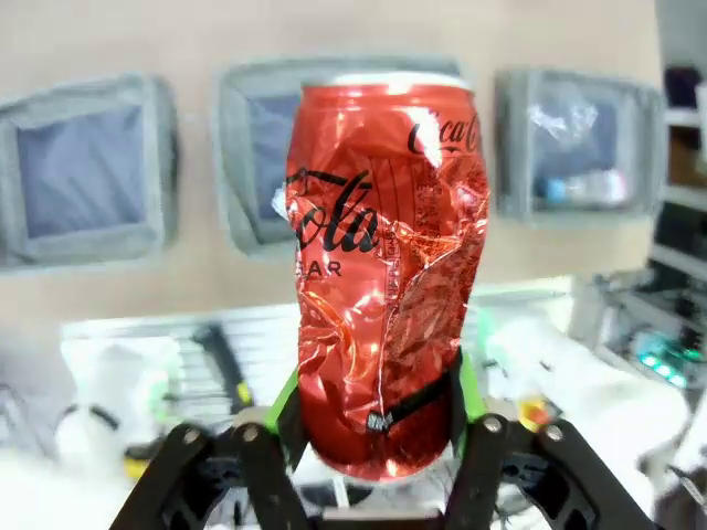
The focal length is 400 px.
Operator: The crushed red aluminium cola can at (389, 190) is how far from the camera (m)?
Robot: Estimated at 0.094 meters.
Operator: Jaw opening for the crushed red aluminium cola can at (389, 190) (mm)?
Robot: roughly 51 millimeters
